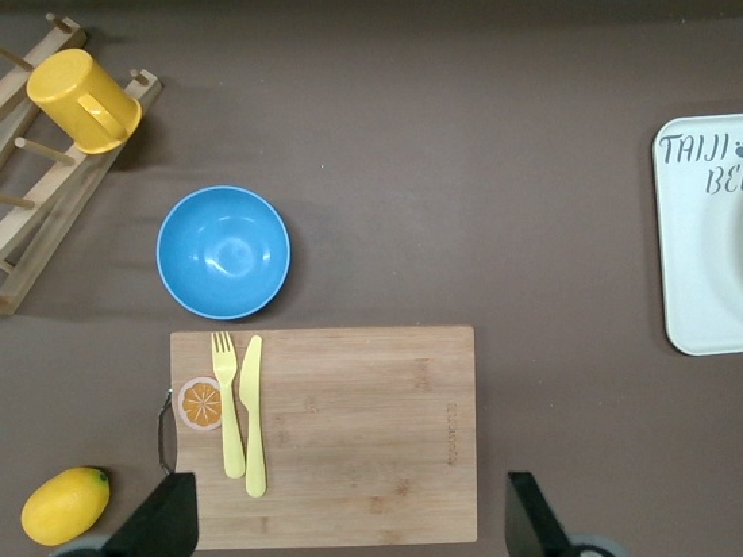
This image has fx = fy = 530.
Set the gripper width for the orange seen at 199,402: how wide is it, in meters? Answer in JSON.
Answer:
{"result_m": 0.048}
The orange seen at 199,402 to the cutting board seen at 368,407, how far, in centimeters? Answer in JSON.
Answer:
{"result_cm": 18.2}
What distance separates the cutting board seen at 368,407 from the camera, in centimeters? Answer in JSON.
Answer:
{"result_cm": 56.7}
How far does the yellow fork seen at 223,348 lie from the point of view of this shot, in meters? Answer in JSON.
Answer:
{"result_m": 0.563}
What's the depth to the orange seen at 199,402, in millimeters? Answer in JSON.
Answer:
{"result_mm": 563}
